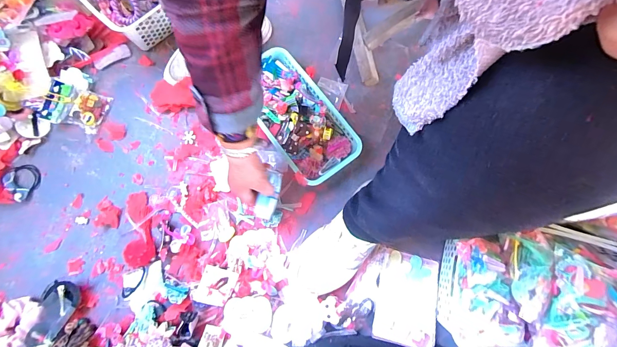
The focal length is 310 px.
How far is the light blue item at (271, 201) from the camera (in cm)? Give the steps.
Endpoints: (274, 170), (262, 219)
Real size: about 8.4 cm
Size in pixels = sqrt((274 - 262)^2 + (219 - 170)^2) = 50 px
Depth = focal length * real size / size in pixels = 310 * 8.4 / 50 = 52.1 cm
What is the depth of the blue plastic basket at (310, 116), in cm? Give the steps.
Endpoints: (264, 51), (350, 163)
Real size: about 26.8 cm
Size in pixels = sqrt((350 - 264)^2 + (163 - 51)^2) = 141 px
Depth = focal length * real size / size in pixels = 310 * 26.8 / 141 = 58.9 cm
